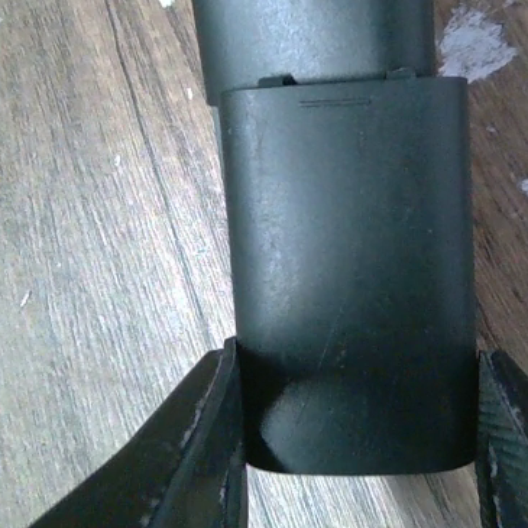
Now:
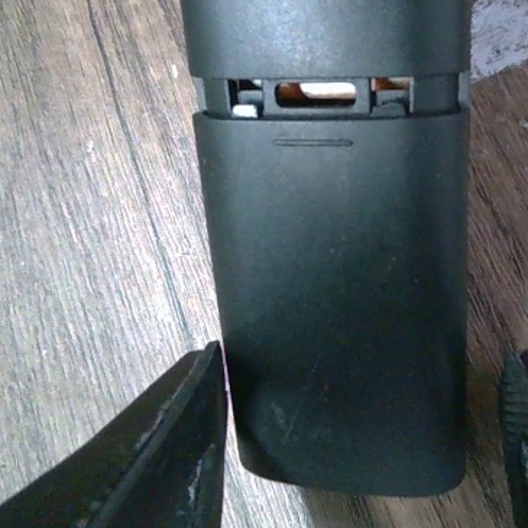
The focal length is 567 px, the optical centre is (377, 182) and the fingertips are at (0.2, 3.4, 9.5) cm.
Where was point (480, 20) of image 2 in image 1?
[451, 41]
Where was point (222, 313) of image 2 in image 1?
[237, 296]
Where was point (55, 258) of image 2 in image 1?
[88, 259]
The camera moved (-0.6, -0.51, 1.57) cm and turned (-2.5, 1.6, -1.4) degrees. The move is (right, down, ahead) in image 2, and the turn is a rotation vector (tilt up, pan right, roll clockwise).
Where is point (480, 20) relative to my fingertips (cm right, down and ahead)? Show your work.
Same point in image 1: (451, 41)
Lens distortion: small
With the camera's turn undone = (451, 41) rotated by (2.5, -1.6, 1.4) degrees = (439, 17)
Disparity in x = 439 - 480 = -41 px
Pixels from centre = 439 - 377 = 62 px
Depth = (focal length × move right - pixels from centre × move ahead) / disparity = (567 × (-0.6) - 62 × 1.57) / (-41) = (-340.2 - 97.34) / (-41) = -437.54 / (-41) = 10.7 cm
Right of the camera = (x - centre x) × depth / focal length = (480 - 377) × 10.7 / 567 = 1.9 cm
Down from the camera = (y - centre y) × depth / focal length = (20 - 182) × 10.7 / 567 = -3.1 cm
Offset = (right, down, depth) - fingertips = (1.9, -3.1, 10.7) - (0.2, 3.4, 9.5) = (1.7, -6.5, 1.2) cm
Between the fingers? no
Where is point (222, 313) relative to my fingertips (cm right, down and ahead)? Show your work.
Same point in image 1: (237, 296)
Lens distortion: small
With the camera's turn undone = (237, 296) rotated by (2.5, -1.6, 1.4) degrees = (219, 268)
Disparity in y = 268 - 313 = -45 px
Pixels from centre = 268 - 182 = 86 px
Depth = (focal length × move down - pixels from centre × move ahead) / disparity = (567 × (-0.51) - 86 × 1.57) / (-45) = (-289.17 - 135.02) / (-45) = -424.19 / (-45) = 9.4 cm
Right of the camera = (x - centre x) × depth / focal length = (222 - 377) × 9.4 / 567 = -2.6 cm
Down from the camera = (y - centre y) × depth / focal length = (313 - 182) × 9.4 / 567 = 2.2 cm
Offset = (right, down, depth) - fingertips = (-2.6, 2.2, 9.4) - (0.2, 3.4, 9.5) = (-2.8, -1.2, -0.1) cm
Between the fingers? maybe
